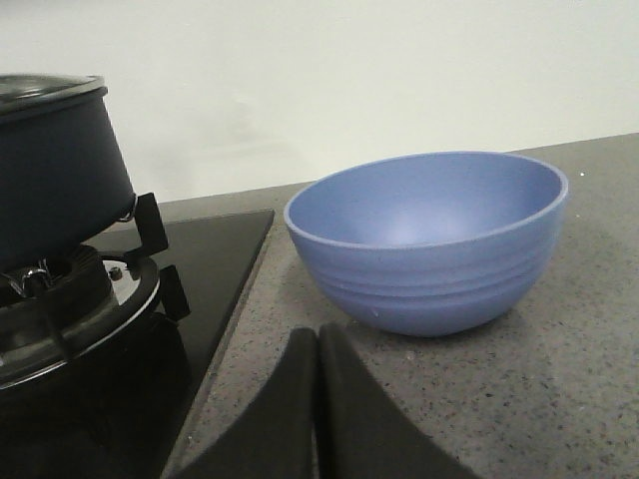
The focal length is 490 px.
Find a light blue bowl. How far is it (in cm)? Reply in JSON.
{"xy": [440, 271], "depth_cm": 20.7}
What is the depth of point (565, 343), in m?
0.244
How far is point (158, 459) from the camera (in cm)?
21.3
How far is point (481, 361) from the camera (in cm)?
24.2
